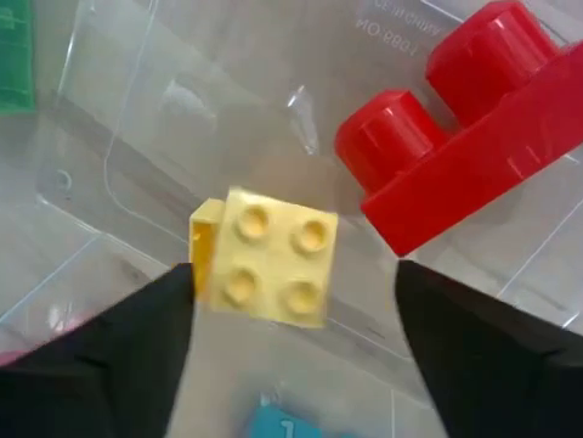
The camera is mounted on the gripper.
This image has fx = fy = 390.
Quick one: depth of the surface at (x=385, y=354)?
6.4 inches
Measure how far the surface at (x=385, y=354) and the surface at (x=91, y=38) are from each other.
6.4 inches
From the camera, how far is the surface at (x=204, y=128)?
5.6 inches
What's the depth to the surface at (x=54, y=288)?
6.7 inches
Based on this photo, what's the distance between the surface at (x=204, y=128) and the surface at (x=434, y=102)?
3.1 inches
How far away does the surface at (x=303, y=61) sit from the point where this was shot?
5.2 inches
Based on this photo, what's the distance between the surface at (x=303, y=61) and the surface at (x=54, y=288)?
5.6 inches
